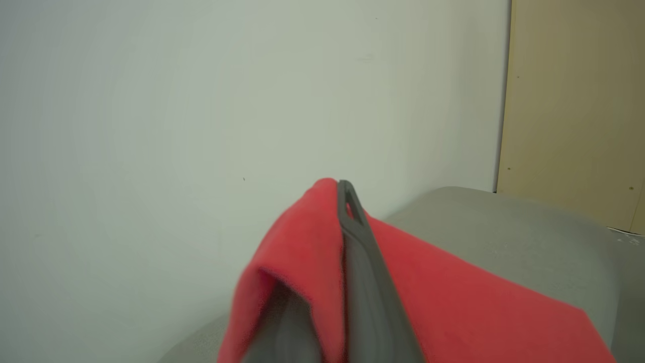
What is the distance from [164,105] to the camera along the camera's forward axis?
0.347 meters

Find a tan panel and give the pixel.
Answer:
[574, 111]
